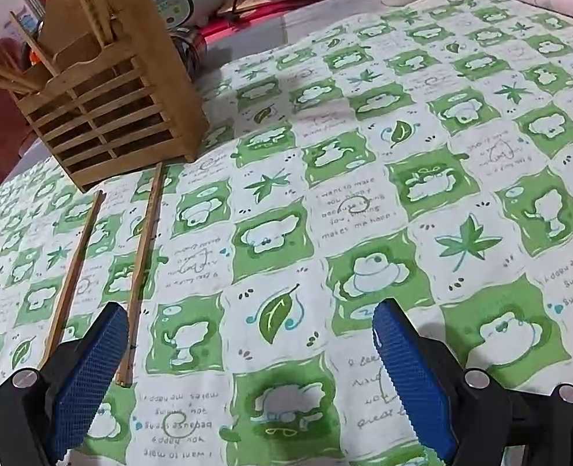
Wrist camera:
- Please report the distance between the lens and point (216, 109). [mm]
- About 328 mm from the camera.
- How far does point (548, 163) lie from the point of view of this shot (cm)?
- That's 15.5 cm.
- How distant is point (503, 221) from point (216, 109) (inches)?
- Approximately 10.8 in.
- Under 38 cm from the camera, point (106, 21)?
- yes
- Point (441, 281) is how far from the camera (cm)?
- Looks like 14.1 cm.
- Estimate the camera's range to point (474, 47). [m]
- Close to 0.256 m.
